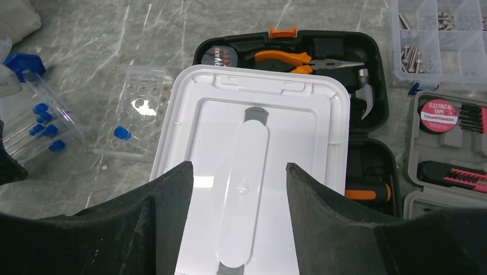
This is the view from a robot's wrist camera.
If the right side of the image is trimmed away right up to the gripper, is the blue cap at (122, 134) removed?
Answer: No
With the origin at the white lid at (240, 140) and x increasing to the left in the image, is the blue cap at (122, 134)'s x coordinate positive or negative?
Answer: Positive
